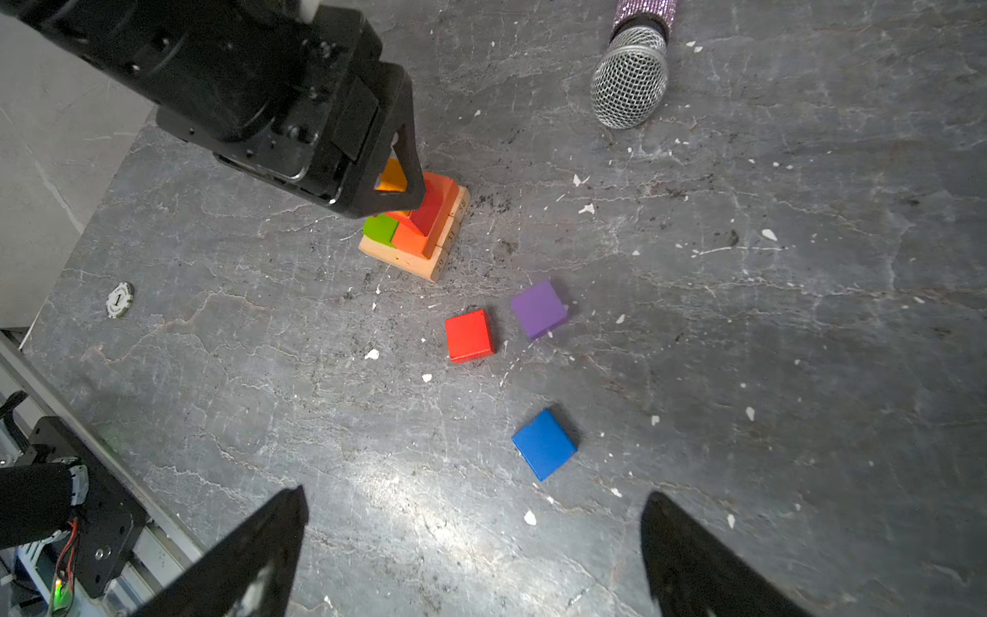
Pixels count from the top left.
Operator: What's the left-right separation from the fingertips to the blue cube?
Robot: 4.7cm to the right to line up with the blue cube.
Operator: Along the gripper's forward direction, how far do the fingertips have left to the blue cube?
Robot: About 9.3cm, forward only.
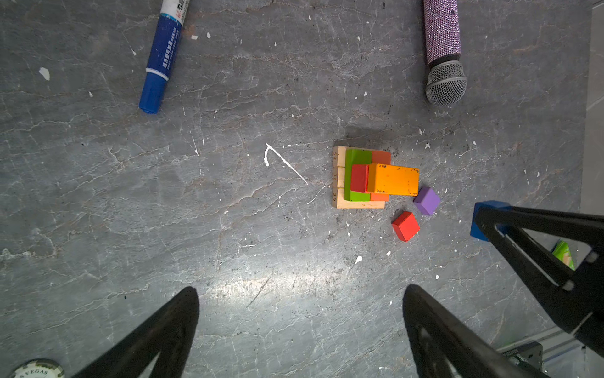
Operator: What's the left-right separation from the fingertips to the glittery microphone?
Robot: 20.1cm to the right to line up with the glittery microphone.
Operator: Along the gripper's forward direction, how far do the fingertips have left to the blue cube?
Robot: About 8.3cm, forward only.
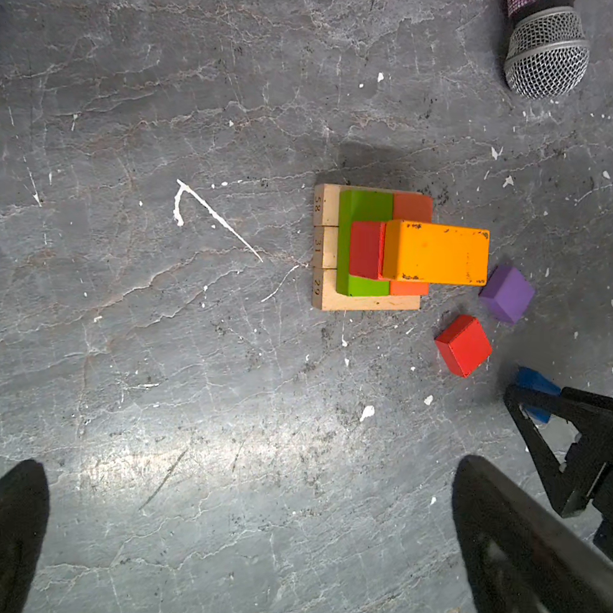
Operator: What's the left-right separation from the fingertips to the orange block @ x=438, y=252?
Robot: 9.9cm to the right to line up with the orange block @ x=438, y=252.
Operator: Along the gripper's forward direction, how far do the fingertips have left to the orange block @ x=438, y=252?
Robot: About 13.0cm, forward only.
